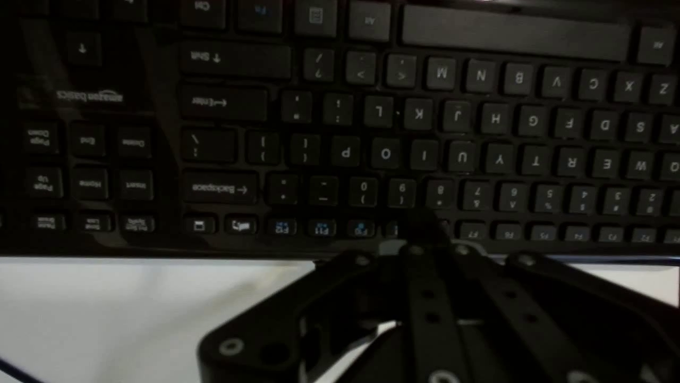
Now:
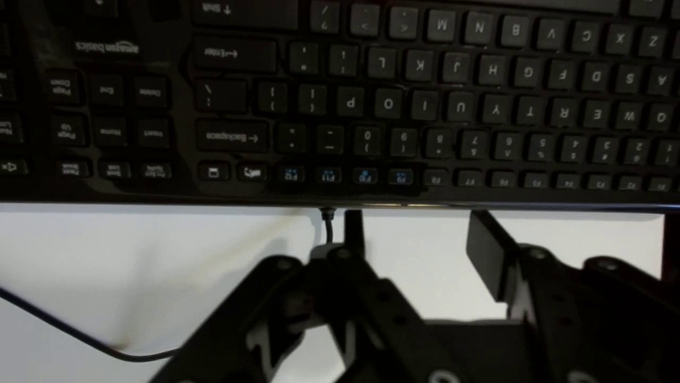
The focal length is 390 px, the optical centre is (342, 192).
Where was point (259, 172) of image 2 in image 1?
[248, 225]
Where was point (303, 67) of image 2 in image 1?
[295, 116]
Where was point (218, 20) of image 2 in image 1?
[207, 68]
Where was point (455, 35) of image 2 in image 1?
[455, 83]
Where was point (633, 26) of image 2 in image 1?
[642, 74]
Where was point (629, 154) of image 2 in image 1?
[641, 205]
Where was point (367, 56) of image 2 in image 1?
[363, 104]
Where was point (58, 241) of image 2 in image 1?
[35, 294]
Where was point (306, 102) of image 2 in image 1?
[298, 152]
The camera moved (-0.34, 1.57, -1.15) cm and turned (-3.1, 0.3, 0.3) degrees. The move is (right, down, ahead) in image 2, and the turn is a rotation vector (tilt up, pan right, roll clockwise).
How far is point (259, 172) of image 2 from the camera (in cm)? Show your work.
Same point in image 1: (248, 225)
Lens distortion: small
With the camera's turn undone = (248, 225) rotated by (3.1, -0.3, -0.3) degrees = (246, 204)
Parallax in y = 204 - 172 = 32 px
Pixels from centre = 204 - 192 = 12 px
Depth = (focal length · move down - pixels from centre · move ahead) / parallax = (390 · 1.57 - 12 · (-1.15)) / 32 = (612.3 - (-13.8)) / 32 = 626.1 / 32 = 19.6 cm
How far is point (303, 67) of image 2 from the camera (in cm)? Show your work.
Same point in image 1: (295, 116)
Lens distortion: small
With the camera's turn undone = (295, 116) rotated by (3.1, -0.3, -0.3) degrees = (292, 94)
Parallax in y = 94 - 67 = 27 px
Pixels from centre = 94 - 192 = -98 px
Depth = (focal length · move down - pixels from centre · move ahead) / parallax = (390 · 1.57 - (-98) · (-1.15)) / 27 = (612.3 - 112.7) / 27 = 499.6 / 27 = 18.5 cm
